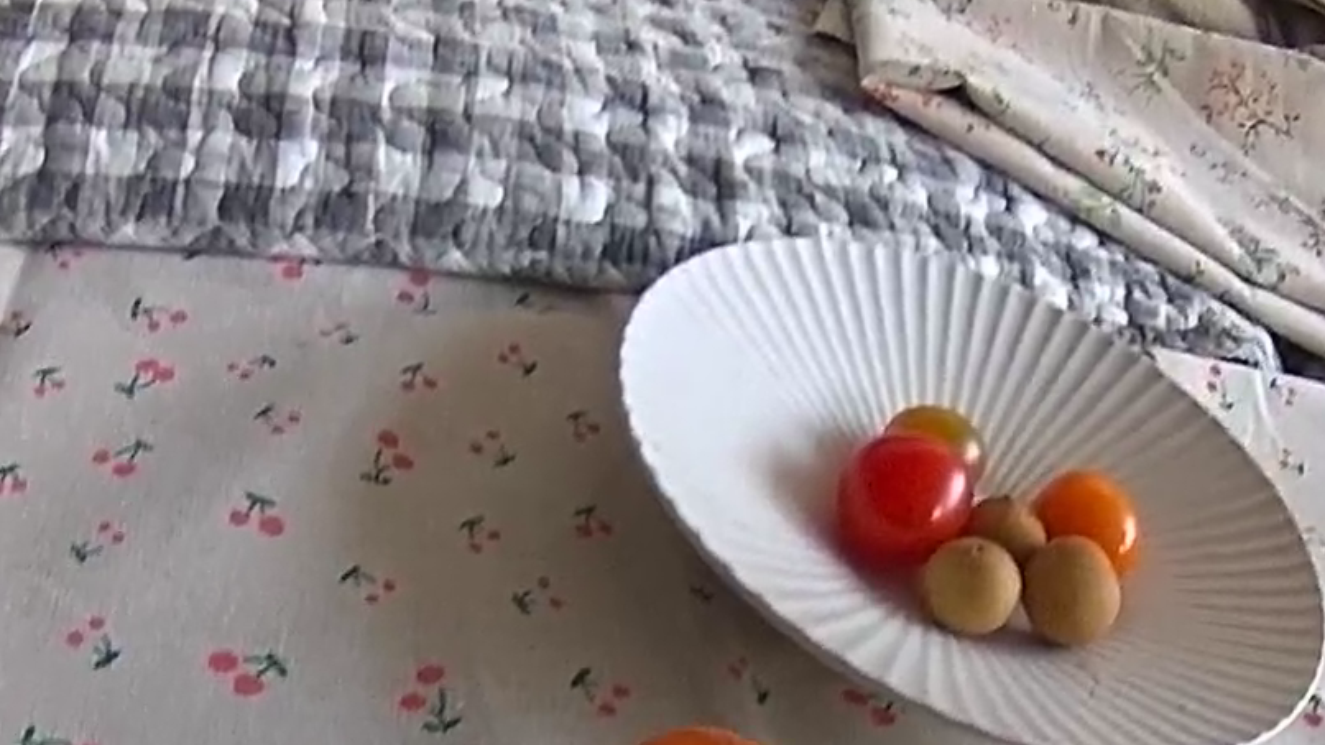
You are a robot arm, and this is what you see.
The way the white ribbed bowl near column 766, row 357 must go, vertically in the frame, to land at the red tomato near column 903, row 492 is down.
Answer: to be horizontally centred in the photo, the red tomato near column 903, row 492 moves left.
